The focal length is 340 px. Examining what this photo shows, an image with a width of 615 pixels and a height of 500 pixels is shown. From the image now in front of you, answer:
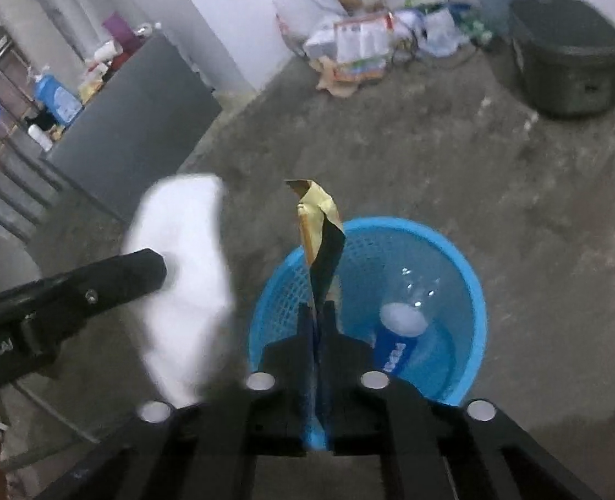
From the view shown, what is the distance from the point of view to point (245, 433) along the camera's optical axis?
0.205 ft

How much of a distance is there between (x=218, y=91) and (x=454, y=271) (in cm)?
118.8

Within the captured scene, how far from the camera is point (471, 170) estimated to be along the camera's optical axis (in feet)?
1.959

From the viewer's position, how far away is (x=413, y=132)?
705 millimetres

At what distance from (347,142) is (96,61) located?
0.878 meters

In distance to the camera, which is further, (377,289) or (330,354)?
(377,289)

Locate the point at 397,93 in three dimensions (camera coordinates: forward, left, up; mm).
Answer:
(794, -235, 406)

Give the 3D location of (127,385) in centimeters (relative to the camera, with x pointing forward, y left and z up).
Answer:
(72.1, 45.4, -34.5)

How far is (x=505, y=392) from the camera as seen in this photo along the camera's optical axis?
0.401 metres

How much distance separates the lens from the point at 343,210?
0.688 metres

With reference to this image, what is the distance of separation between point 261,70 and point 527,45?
0.912m

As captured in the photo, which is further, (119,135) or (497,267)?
(119,135)

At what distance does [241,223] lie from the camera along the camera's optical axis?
2.644 ft

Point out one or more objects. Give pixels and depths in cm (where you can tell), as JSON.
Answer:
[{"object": "blue label", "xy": [399, 332], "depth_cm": 37.5}, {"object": "round blue plastic mesh basket", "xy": [366, 304]}]

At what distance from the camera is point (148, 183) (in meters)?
1.006

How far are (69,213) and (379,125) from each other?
167.1 centimetres

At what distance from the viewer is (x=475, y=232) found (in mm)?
540

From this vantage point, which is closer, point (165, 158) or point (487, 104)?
point (487, 104)
